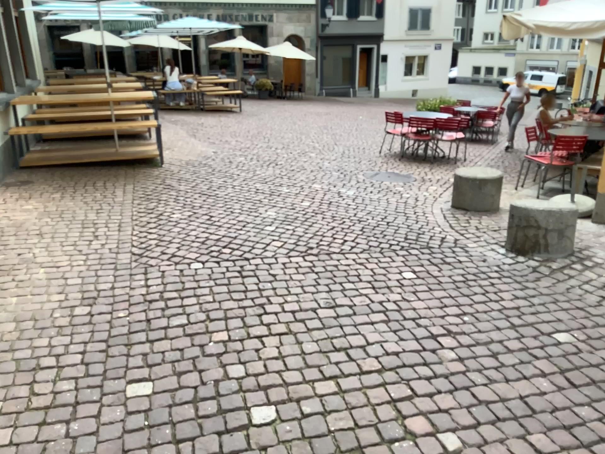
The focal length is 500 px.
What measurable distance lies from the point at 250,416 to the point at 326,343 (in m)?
0.67

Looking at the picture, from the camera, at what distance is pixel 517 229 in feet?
13.0

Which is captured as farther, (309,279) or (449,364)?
(309,279)

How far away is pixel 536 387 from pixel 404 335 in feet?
2.26

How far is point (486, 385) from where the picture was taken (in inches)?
91.3

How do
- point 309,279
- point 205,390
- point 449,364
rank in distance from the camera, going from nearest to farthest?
point 205,390
point 449,364
point 309,279

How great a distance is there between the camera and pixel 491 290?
3334mm

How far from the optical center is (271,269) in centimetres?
357

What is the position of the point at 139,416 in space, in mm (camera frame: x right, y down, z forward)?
(-664, 794, 2096)

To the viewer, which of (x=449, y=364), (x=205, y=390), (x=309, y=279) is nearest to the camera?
(x=205, y=390)

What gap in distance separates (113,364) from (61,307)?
763mm

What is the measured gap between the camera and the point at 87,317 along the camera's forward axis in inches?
113

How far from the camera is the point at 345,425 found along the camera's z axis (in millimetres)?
2053

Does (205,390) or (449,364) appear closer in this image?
(205,390)

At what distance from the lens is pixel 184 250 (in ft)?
12.7

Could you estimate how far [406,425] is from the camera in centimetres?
205

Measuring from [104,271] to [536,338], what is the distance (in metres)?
2.78

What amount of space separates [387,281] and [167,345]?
1.56 meters

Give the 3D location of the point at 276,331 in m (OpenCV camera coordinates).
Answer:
(-0.12, 0.57, 2.75)

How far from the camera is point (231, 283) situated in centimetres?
333

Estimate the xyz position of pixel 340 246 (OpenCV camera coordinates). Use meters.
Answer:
(0.35, 0.15, 4.10)

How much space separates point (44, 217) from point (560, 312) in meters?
4.23
